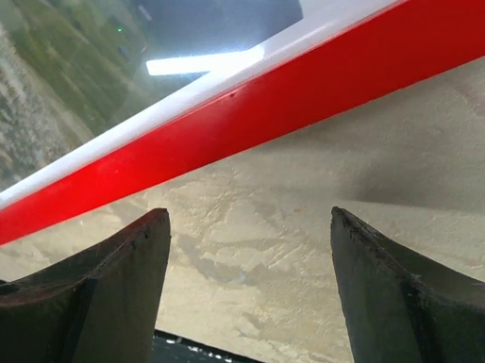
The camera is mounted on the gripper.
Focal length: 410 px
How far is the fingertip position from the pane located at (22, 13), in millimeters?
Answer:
120
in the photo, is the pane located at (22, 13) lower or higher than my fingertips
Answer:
higher
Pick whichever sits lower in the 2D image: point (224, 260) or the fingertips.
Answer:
point (224, 260)
